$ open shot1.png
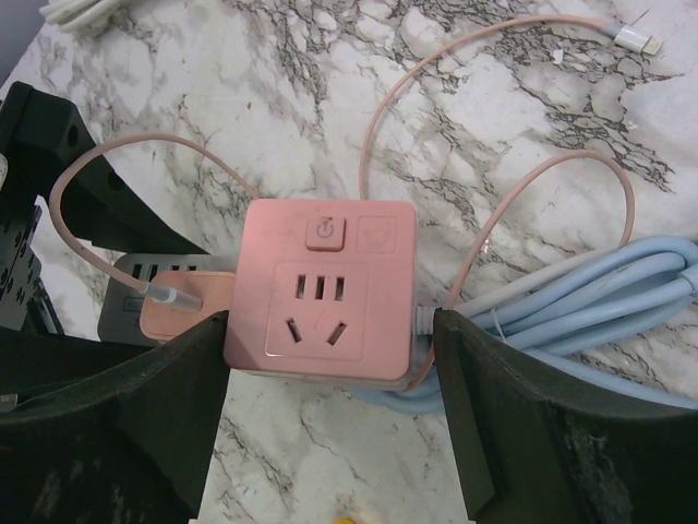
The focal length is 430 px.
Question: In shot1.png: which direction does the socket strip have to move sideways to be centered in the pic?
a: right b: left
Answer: a: right

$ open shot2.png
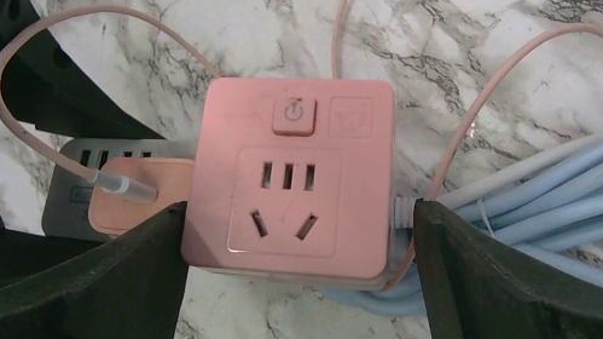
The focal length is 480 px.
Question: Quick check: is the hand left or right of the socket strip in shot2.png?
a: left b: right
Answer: b: right

